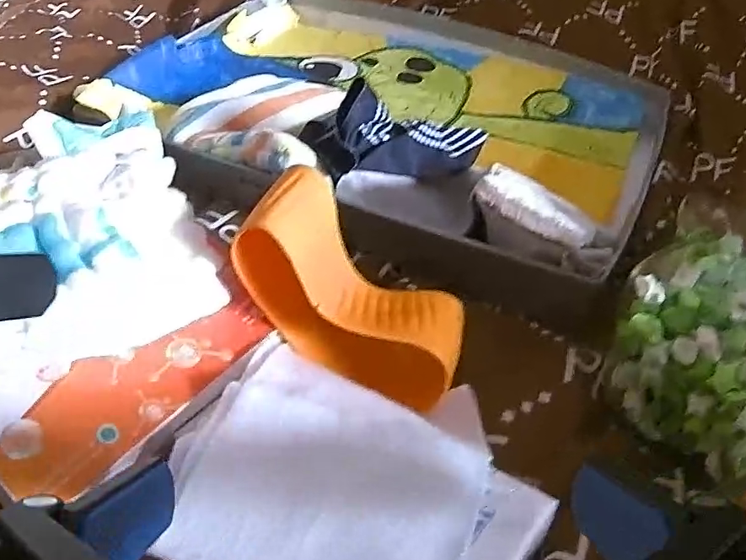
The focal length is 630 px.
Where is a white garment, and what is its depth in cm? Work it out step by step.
Position in the image: (335, 501)
Opposite edges: (180, 448), (477, 522)
Size in the image = √((477 - 180)² + (522 - 448)²) = 306 px
Actual size ≈ 8.7 cm
Depth = focal length · actual size / size in the image = 630 · 8.7 / 306 = 17.9 cm
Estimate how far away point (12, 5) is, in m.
0.506
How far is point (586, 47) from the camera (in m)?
0.469
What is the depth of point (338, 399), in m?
0.193
